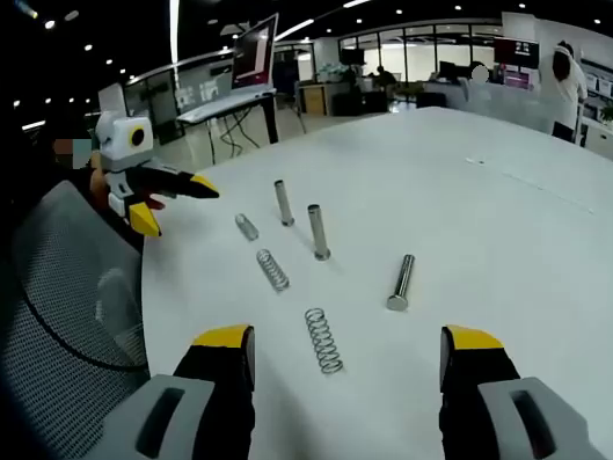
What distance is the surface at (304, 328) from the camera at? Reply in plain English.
Its depth is about 190 mm.
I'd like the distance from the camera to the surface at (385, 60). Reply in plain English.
4722 mm from the camera.
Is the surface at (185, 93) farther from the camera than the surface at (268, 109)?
yes
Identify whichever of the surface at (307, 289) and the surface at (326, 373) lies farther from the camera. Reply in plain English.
That would be the surface at (307, 289).
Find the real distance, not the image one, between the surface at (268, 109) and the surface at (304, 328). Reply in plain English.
Approximately 890 mm.
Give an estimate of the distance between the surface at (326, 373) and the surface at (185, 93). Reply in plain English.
About 6238 mm.
